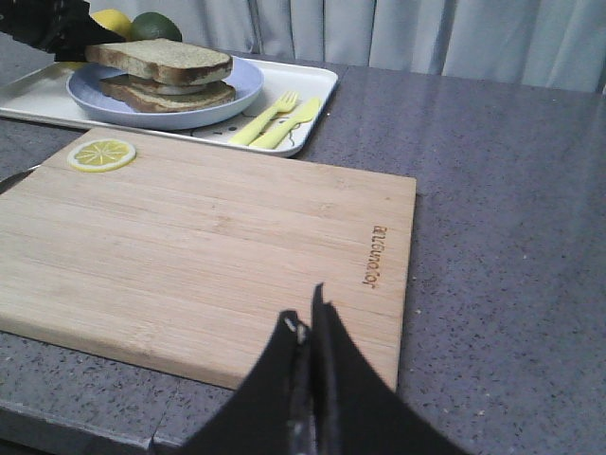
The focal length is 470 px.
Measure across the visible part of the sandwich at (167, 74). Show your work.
Physical span: about 16.3 cm
Endpoints: (99, 80), (231, 70)
Apparent span = sqrt((231 - 99)^2 + (80 - 70)^2) = 132 px
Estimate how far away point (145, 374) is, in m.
0.268
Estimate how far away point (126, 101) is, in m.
0.541
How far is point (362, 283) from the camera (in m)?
0.312
